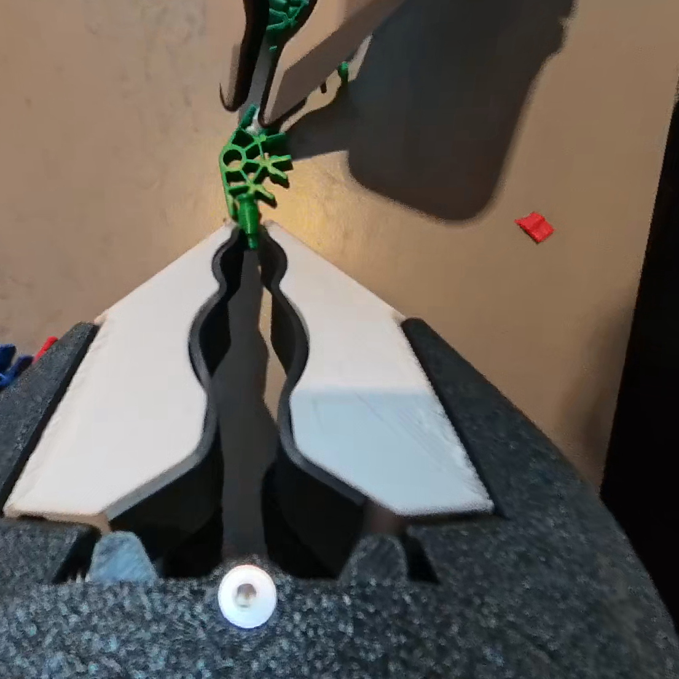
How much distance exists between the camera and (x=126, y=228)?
0.156 meters

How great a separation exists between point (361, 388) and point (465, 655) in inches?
1.51

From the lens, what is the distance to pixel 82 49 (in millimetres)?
154

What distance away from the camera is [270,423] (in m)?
0.160

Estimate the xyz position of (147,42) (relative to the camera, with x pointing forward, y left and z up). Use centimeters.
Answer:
(15.6, 6.9, 10.7)

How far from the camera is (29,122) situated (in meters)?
0.154

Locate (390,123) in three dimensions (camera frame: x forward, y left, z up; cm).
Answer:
(16.1, -1.5, 7.3)

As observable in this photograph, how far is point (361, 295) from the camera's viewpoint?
4.11 inches

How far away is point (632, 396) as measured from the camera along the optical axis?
0.623 feet

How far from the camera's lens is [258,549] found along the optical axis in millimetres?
160

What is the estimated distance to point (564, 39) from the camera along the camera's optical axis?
164mm

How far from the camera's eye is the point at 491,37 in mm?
163

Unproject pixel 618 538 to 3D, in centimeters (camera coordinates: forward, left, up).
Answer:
(7.1, -3.2, -2.3)
